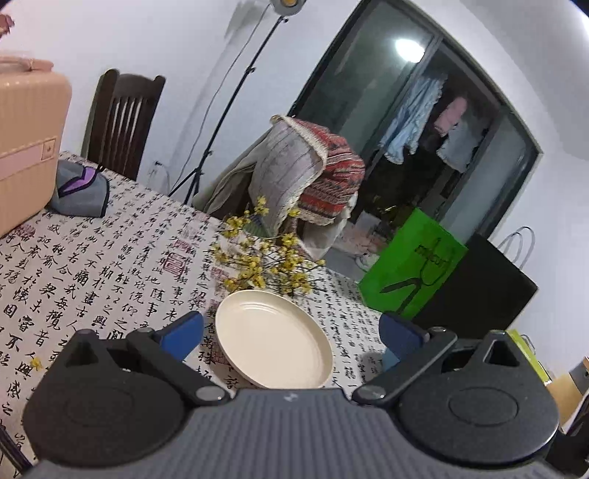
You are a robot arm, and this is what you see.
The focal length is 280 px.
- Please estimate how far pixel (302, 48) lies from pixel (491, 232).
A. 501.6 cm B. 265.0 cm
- B
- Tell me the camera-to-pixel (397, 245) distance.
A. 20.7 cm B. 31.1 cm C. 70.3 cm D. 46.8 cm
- C
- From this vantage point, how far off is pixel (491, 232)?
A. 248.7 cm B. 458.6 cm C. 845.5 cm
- A
